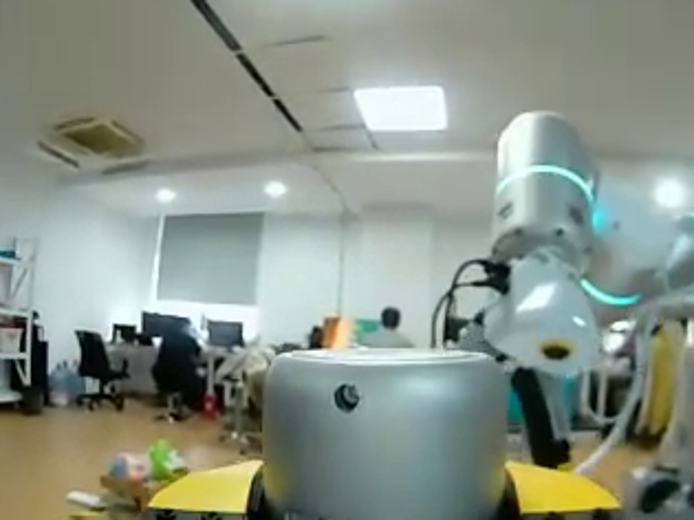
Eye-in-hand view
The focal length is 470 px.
Relative to the camera, the spot at 587,128 sits at a depth of 3.19 m.
Between the spot at 488,31 and the spot at 503,89, the one closer to the camera is the spot at 488,31.
From the spot at 56,360 to the spot at 421,177 it is 4.35 m.
Comparing the spot at 421,177 and the spot at 395,93, the more distant object is the spot at 421,177.
From the look of it, the spot at 150,426 is 4.00 m from the camera.
The depth at the spot at 56,360 is 4.35 m.
